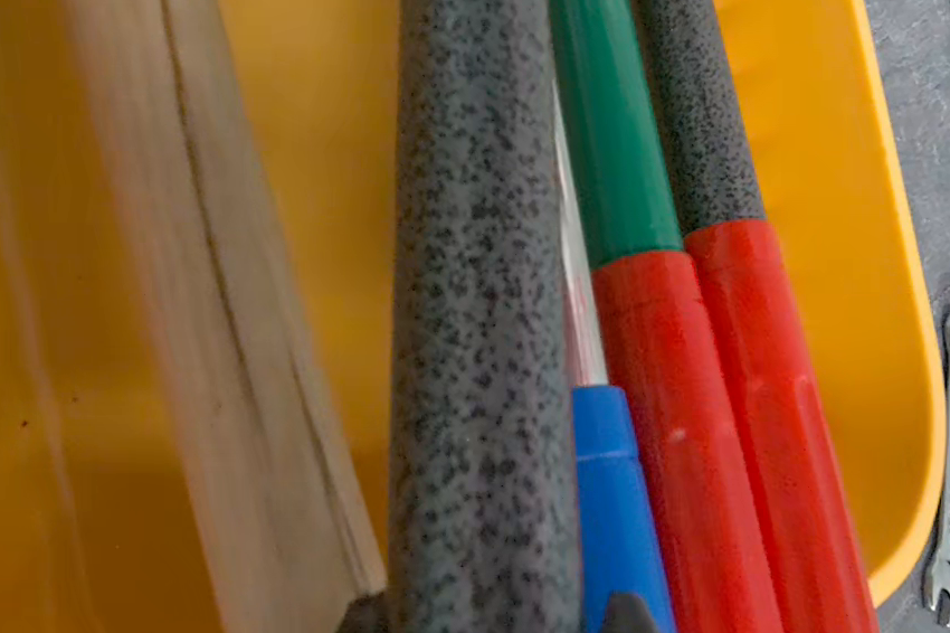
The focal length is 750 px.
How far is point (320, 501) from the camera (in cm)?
10.9
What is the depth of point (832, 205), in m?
0.241
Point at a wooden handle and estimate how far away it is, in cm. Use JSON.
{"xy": [274, 489], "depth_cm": 10.7}
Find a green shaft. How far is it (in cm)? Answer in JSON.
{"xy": [616, 153], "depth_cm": 17.2}
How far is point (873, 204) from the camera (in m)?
0.232
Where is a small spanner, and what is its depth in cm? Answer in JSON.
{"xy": [937, 587], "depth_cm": 33.1}
